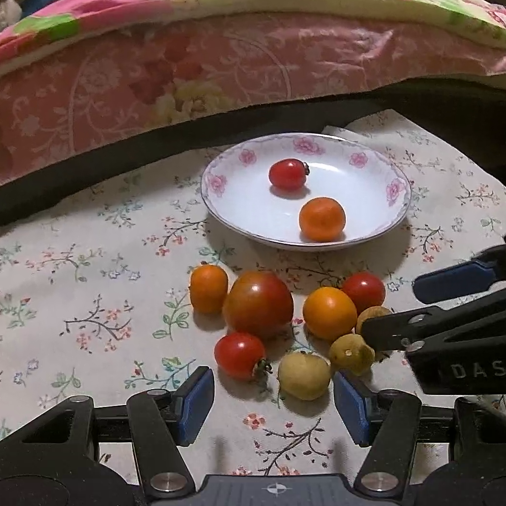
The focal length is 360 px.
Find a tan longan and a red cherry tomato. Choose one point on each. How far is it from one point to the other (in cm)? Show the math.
Tan longan: pixel (304, 375), depth ~ 18.9 cm
Red cherry tomato: pixel (240, 355), depth ~ 19.5 cm
Offset across the image ~ 3.6 cm
Depth offset = 19.5 - 18.9 = 0.6 cm
Straight-line distance = sqrt(offset across the image**2 + depth offset**2) = sqrt(3.6**2 + 0.6**2) = 3.6 cm
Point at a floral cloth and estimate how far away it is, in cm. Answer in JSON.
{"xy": [76, 314], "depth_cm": 23.8}
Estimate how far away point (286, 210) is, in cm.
31.0
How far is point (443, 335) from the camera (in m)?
0.12
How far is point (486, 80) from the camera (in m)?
0.46
